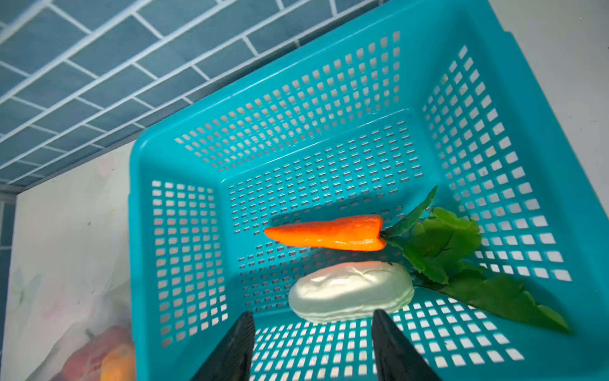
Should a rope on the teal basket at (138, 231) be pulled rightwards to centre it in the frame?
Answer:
yes
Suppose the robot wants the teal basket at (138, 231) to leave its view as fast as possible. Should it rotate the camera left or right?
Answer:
right
